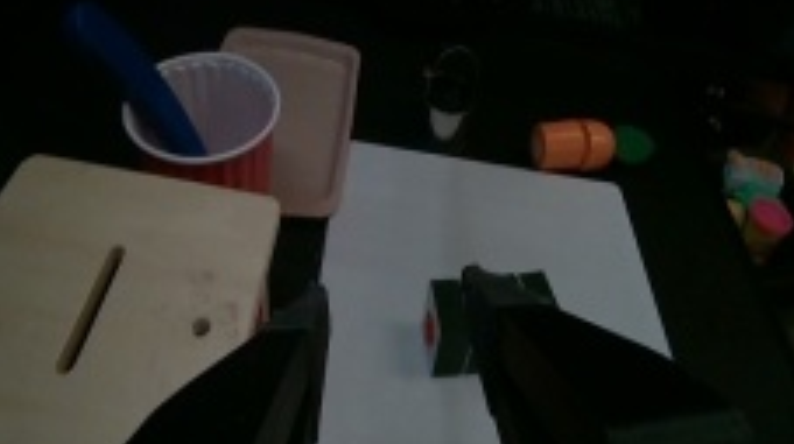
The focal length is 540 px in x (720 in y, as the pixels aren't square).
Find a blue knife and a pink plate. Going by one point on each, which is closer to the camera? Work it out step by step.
Blue knife: at (134, 61), depth: about 33.9 cm
Pink plate: at (316, 113), depth: about 55.5 cm
Depths: 33.9 < 55.5
Closer: blue knife
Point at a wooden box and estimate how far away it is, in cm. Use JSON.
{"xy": [92, 323], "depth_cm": 26.2}
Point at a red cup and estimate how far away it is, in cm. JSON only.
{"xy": [211, 113], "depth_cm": 40.6}
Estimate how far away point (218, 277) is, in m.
0.272
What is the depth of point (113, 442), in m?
0.220
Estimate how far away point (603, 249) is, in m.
0.478
